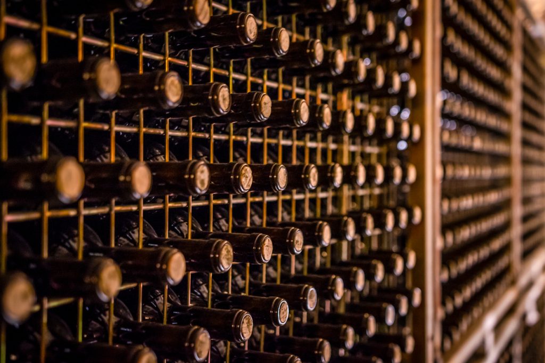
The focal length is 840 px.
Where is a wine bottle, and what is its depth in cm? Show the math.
Position in the image: (121, 254)
Edges: (49, 233), (184, 273)
Size in pixels = √((184 − 49)² + (273 − 233)²) = 141 px
Real size ≈ 12.0 cm
Depth = focal length × real size / size in pixels = 840 × 12.0 / 141 = 71.5 cm
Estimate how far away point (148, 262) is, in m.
0.706
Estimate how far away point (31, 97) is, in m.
0.658
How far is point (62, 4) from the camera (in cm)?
68.3
